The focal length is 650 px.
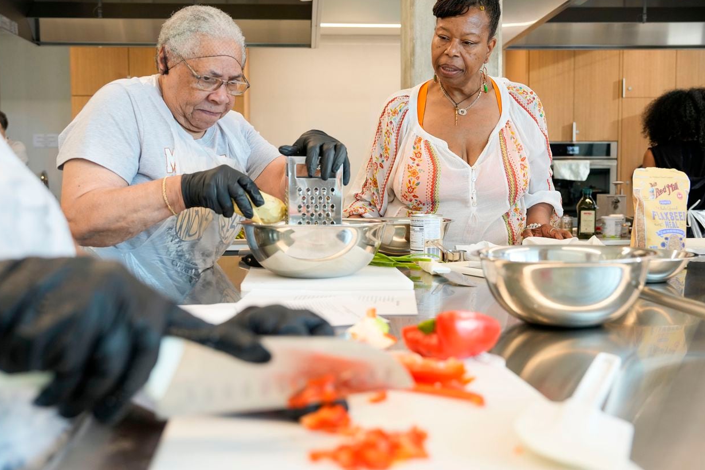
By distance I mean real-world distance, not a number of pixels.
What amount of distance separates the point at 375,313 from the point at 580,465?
0.45 metres

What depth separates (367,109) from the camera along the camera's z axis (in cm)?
636

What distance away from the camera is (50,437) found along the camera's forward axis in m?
0.52

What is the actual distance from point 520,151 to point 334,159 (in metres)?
0.98

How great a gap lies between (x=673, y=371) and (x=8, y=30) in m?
3.01

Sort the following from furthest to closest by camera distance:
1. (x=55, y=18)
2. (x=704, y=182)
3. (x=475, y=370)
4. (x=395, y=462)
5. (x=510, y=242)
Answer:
(x=704, y=182)
(x=55, y=18)
(x=510, y=242)
(x=475, y=370)
(x=395, y=462)

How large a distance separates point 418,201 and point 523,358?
1470 mm

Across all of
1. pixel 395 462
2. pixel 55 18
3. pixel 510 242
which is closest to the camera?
pixel 395 462

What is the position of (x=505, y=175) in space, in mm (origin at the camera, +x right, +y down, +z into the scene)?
(519, -202, 2213)

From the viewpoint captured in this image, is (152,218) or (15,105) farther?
(15,105)

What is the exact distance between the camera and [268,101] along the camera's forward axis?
623 centimetres

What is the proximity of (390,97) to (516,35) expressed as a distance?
1.36 m

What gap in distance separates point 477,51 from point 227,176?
1.19m

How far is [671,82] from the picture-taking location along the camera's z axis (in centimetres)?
566

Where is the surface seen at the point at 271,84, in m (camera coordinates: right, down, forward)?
(-0.77, -1.43, 6.21)

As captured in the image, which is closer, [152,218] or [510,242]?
[152,218]

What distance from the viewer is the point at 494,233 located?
2.18m

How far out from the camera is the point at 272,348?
0.53 metres

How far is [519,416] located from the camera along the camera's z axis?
520mm

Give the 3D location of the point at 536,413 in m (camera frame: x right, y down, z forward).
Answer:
(0.14, 0.14, 0.51)

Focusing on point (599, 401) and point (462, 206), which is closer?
point (599, 401)

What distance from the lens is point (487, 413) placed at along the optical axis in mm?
585

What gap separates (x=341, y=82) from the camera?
631cm
